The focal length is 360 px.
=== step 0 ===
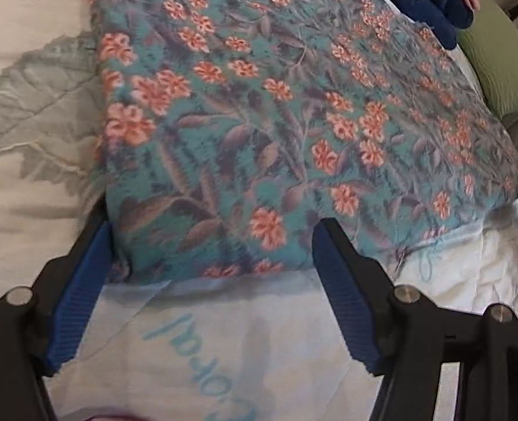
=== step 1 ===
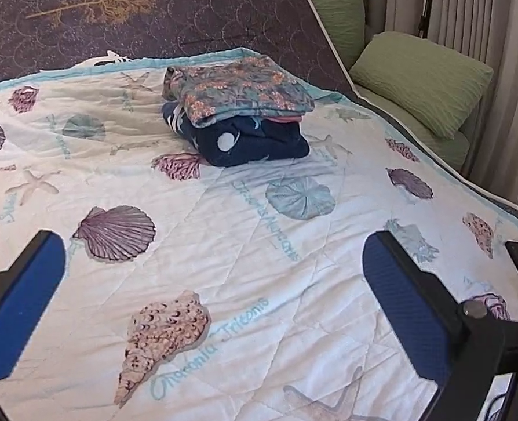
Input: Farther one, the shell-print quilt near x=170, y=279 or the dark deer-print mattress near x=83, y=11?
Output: That's the dark deer-print mattress.
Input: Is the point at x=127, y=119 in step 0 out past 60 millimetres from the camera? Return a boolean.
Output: True
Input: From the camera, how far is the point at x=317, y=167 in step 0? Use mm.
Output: It's 175 millimetres away.
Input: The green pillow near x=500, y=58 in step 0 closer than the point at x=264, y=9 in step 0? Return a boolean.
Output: False
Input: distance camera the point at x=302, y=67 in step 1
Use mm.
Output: Around 1102 millimetres.
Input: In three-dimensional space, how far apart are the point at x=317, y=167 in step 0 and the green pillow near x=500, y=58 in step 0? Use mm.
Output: roughly 1194 millimetres
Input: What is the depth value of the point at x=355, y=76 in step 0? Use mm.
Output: It's roughly 248 millimetres from the lens.
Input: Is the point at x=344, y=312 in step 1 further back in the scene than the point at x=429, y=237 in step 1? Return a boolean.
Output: False
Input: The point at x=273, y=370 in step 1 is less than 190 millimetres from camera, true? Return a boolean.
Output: False
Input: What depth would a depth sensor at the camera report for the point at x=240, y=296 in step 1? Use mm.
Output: Around 377 millimetres.
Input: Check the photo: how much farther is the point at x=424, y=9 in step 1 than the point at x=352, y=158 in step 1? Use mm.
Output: About 484 millimetres.
